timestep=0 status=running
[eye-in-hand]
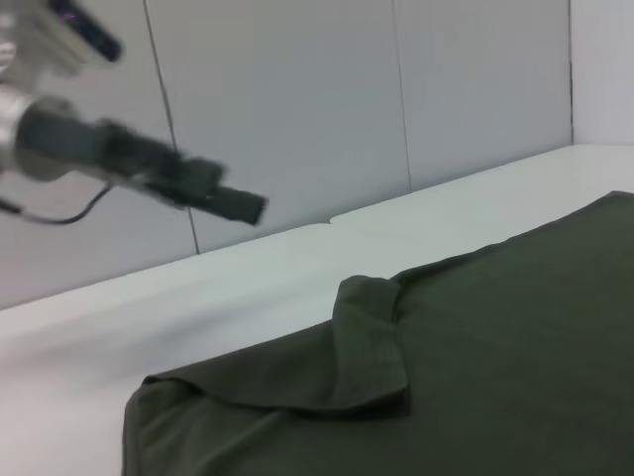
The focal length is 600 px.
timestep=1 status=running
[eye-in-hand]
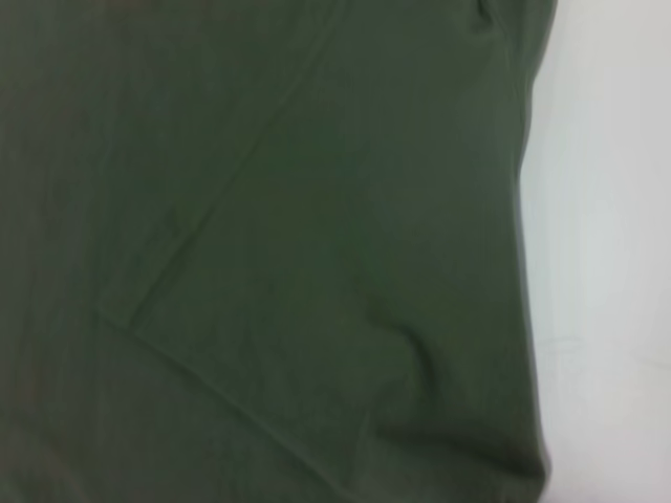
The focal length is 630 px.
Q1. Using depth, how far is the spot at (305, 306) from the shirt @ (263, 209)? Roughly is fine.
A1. 0.05 m.

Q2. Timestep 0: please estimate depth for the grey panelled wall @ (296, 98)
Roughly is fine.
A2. 0.87 m.

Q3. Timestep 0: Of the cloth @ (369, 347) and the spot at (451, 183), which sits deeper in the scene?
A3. The spot at (451, 183).

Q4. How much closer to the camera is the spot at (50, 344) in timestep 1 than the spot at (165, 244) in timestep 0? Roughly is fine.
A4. 0.51 m.

